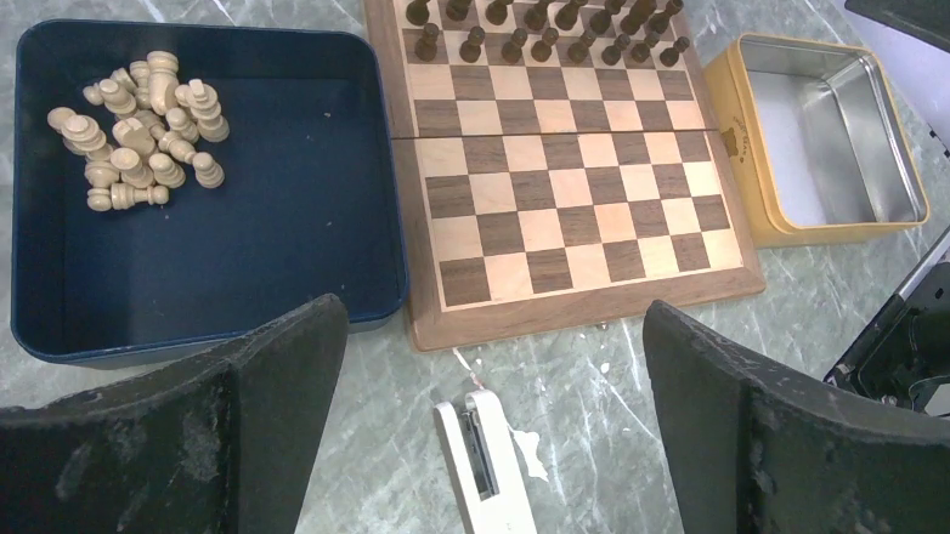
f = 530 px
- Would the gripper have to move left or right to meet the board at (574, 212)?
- right
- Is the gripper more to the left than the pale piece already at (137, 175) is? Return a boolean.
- false
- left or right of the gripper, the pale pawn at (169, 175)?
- left
